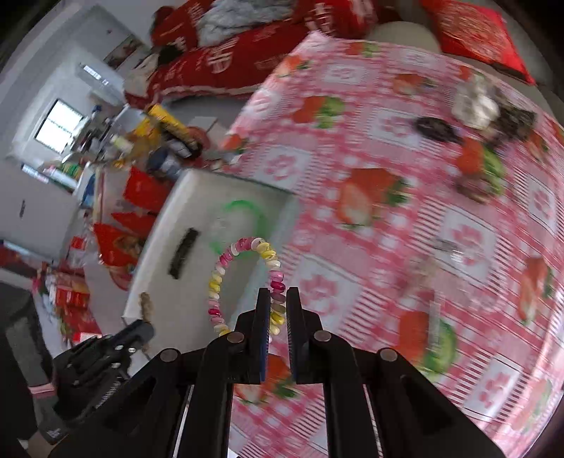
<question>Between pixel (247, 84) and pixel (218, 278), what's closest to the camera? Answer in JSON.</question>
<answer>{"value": "pixel (218, 278)"}</answer>
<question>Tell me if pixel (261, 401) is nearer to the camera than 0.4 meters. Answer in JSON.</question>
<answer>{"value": true}</answer>
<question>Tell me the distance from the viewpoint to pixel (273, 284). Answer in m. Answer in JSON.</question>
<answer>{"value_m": 0.129}</answer>
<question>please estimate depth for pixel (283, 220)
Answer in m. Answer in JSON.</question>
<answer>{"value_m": 0.221}</answer>
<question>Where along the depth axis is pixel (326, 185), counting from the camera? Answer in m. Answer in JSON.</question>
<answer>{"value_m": 0.249}</answer>
